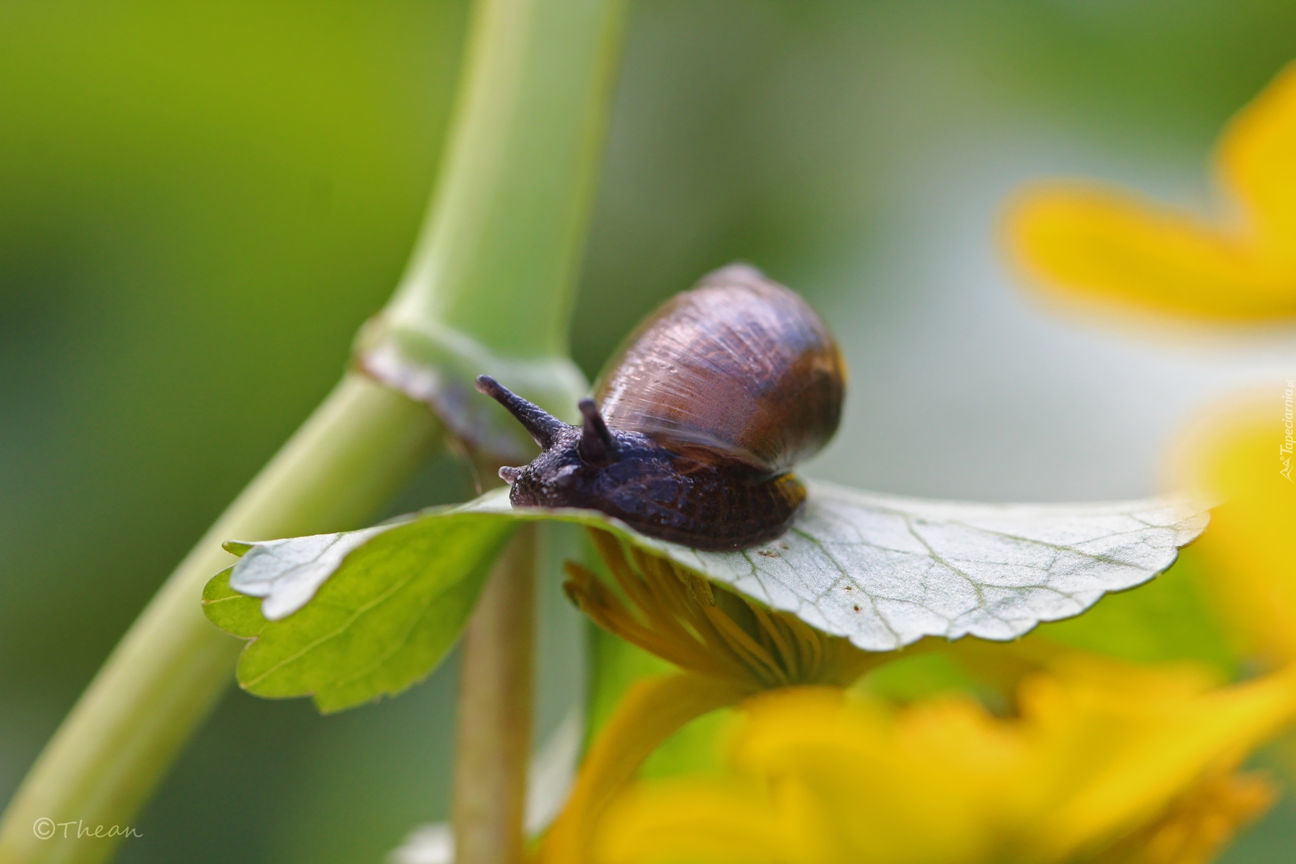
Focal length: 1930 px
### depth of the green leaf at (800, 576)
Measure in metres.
0.069 metres.

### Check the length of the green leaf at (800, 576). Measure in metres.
0.036 metres.

